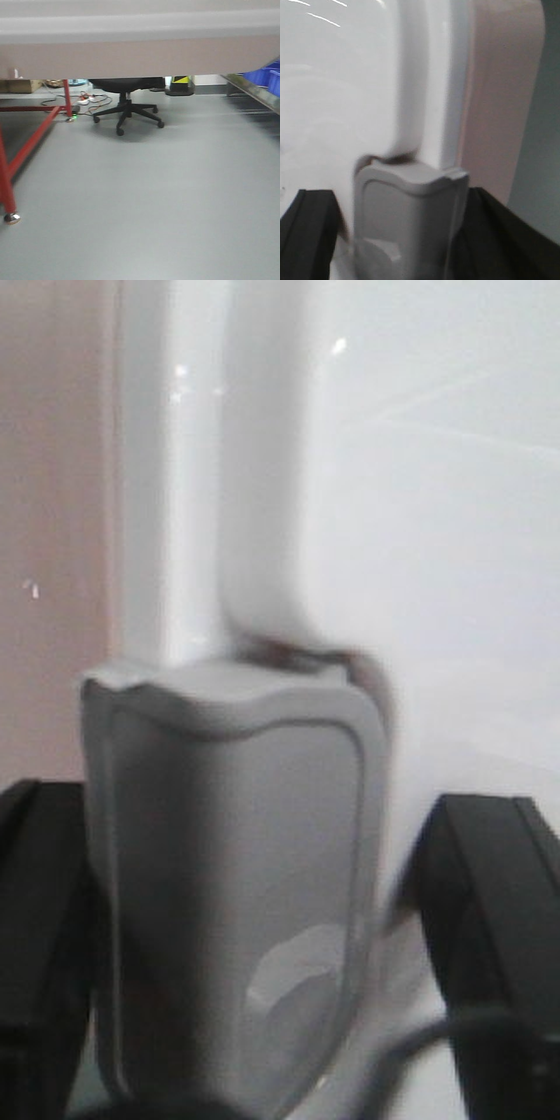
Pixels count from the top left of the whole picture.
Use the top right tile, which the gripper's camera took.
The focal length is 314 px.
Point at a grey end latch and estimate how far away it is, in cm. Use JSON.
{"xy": [406, 223], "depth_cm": 8.3}
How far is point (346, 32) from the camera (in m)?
0.089
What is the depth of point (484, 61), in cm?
8.2
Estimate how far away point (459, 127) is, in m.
0.085
